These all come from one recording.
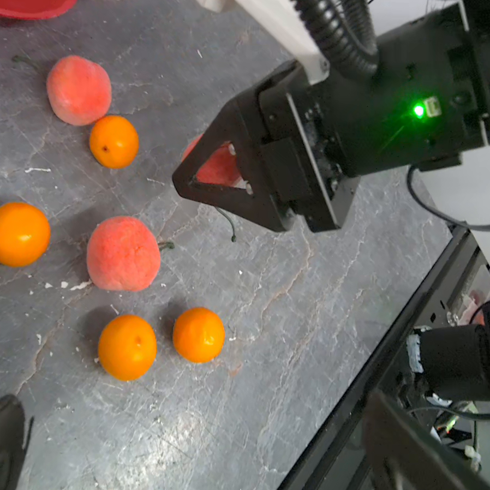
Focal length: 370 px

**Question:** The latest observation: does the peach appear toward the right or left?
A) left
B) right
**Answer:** A) left

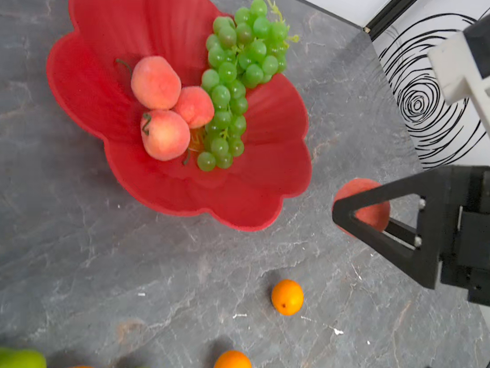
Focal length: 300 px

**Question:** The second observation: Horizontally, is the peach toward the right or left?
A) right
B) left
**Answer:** B) left

